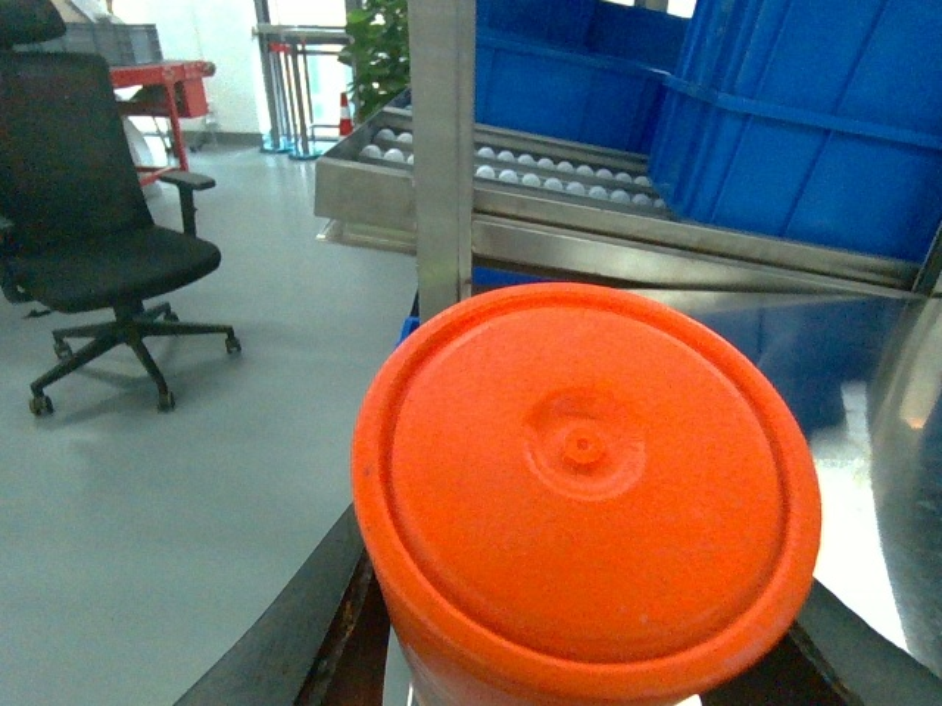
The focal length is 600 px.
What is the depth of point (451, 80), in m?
0.592
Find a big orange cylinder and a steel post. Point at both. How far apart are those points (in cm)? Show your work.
Big orange cylinder: pixel (582, 493), depth ≈ 6.3 cm
Steel post: pixel (440, 155), depth ≈ 64.2 cm
Offset across the image ≈ 24.9 cm
Depth offset = 64.2 - 6.3 = 57.9 cm
Distance = √(offset across the image² + depth offset²) = √(24.9² + 57.9²) = 63.0 cm
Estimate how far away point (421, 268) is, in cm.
69.3
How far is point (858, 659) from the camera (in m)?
0.063
